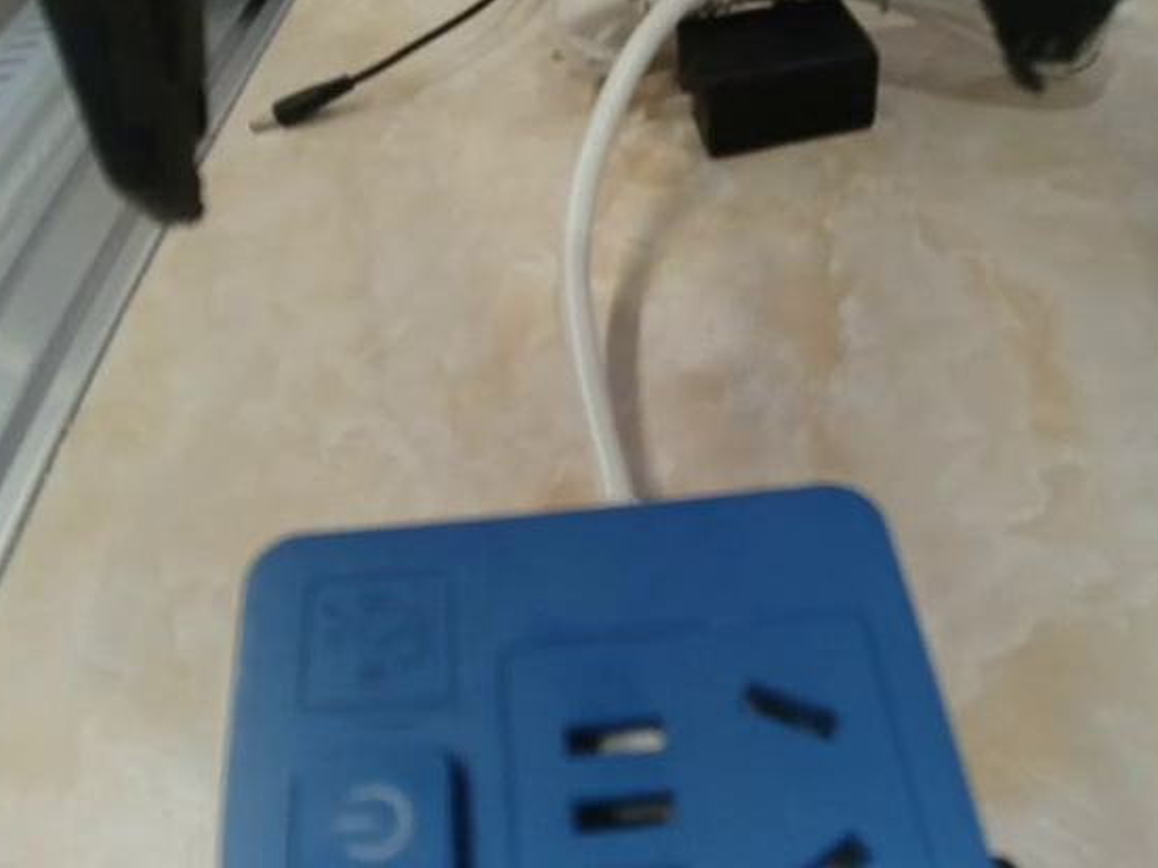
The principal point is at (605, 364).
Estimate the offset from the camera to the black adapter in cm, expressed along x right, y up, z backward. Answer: (4.6, 7.8, -27.7)
